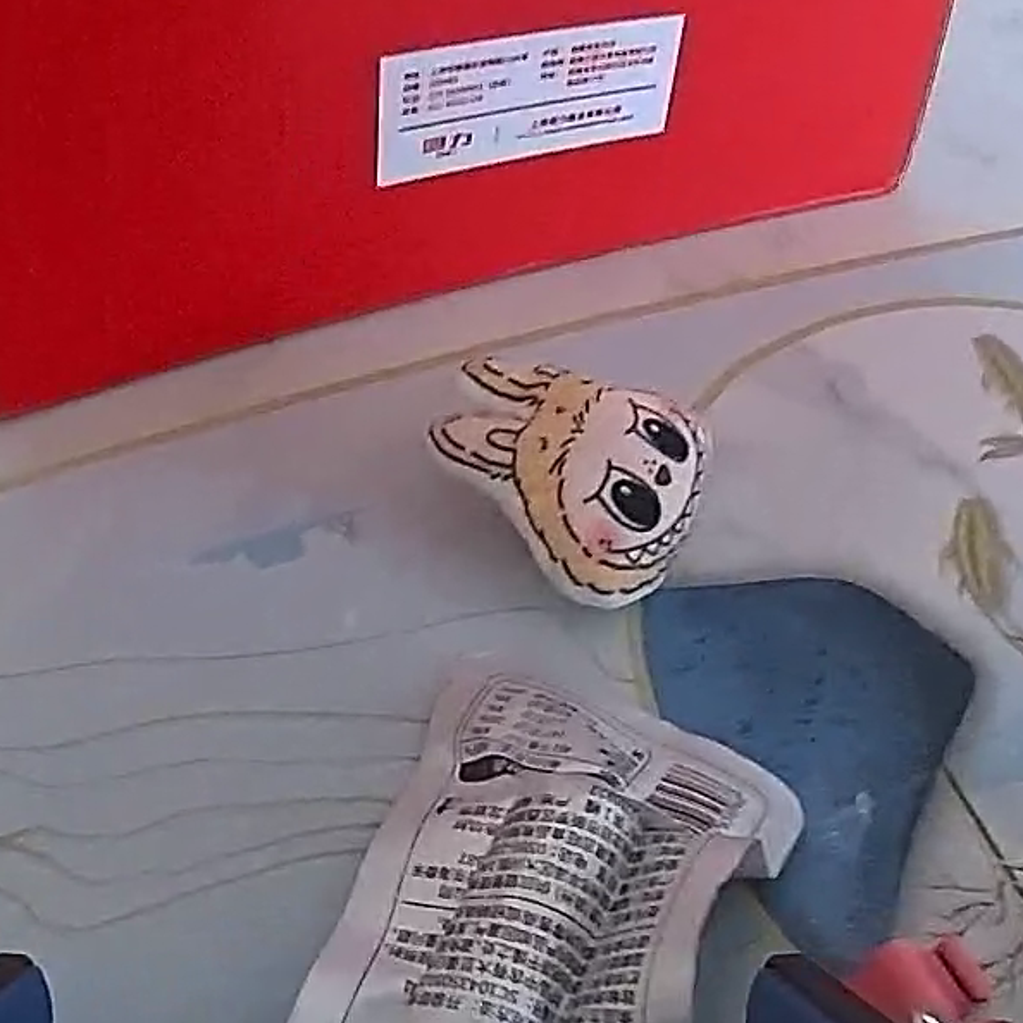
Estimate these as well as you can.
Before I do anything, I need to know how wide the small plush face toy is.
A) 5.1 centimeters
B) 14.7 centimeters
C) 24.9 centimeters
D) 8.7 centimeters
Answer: A)
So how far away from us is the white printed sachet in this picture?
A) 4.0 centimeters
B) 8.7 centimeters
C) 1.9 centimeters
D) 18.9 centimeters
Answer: D)
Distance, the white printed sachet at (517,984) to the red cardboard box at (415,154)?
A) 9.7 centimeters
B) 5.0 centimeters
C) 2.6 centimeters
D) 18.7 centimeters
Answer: D)
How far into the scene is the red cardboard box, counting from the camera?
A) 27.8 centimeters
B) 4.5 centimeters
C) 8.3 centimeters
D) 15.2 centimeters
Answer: A)
